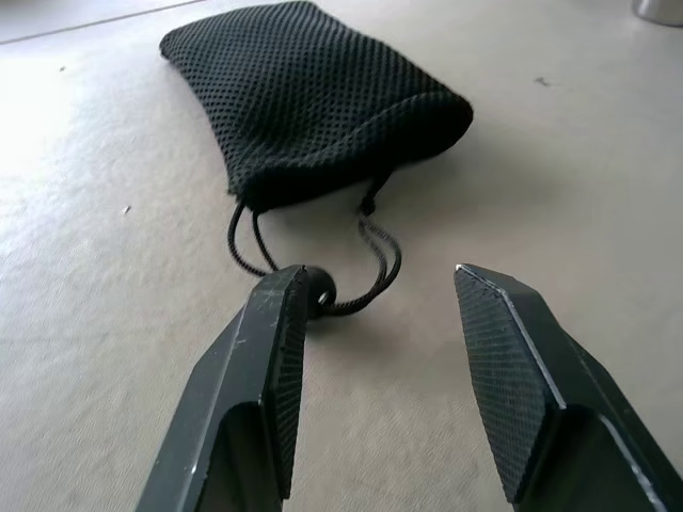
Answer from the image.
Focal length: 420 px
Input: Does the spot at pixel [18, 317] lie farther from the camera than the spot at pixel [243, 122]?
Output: no
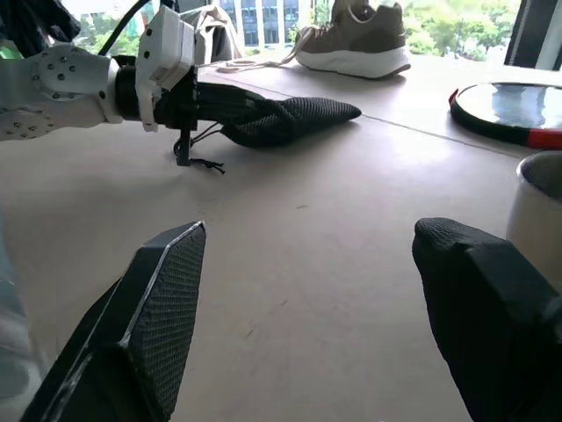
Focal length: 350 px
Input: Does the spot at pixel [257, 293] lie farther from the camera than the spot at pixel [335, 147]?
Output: no
